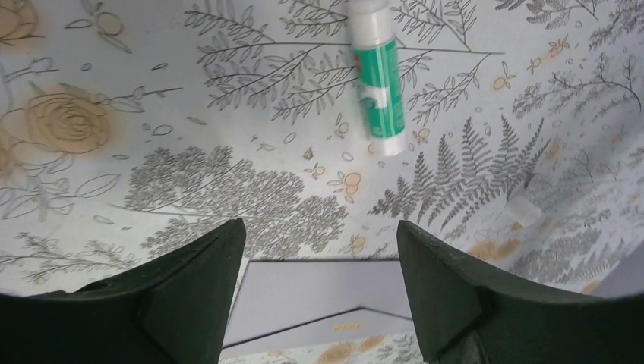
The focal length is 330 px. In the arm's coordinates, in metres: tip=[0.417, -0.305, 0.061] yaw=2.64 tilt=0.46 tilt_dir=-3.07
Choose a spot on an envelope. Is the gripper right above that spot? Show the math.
Envelope: pixel (309, 302)
Spot straight below the gripper: (288, 175)
Offset right in the picture ≈ 0.010 m
Offset up in the picture ≈ -0.126 m
Picture right, in the arm's axes = (cos(yaw), sin(yaw)) = (cos(2.64), sin(2.64)) = (-0.877, 0.481)
Picture up, in the arm's axes = (-sin(yaw), cos(yaw)) = (-0.481, -0.877)
Move = offset right · picture right + offset up · picture up = 0.010 · (-0.877, 0.481) + (-0.126) · (-0.481, -0.877) = (0.052, 0.115) m
Target = tip + move = (0.417, -0.305) + (0.052, 0.115) = (0.469, -0.190) m
Length of the move = √(0.052² + 0.115²) = 0.126 m
Lined up (within 0.02 m)? 0.126 ≥ 0.02, so no
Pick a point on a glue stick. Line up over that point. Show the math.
Glue stick: pixel (367, 39)
Spot straight below the gripper: (288, 175)
Offset right in the picture ≈ 0.041 m
Offset up in the picture ≈ 0.068 m
Picture right, in the arm's axes = (cos(yaw), sin(yaw)) = (cos(2.64), sin(2.64)) = (-0.877, 0.481)
Picture up, in the arm's axes = (-sin(yaw), cos(yaw)) = (-0.481, -0.877)
Move = offset right · picture right + offset up · picture up = 0.041 · (-0.877, 0.481) + 0.068 · (-0.481, -0.877) = (-0.069, -0.040) m
Target = tip + move = (0.417, -0.305) + (-0.069, -0.040) = (0.348, -0.345) m
Length of the move = √((-0.069)² + (-0.040)²) = 0.080 m
Lined up before moving (within 0.02 m)? 0.080 ≥ 0.02, so no
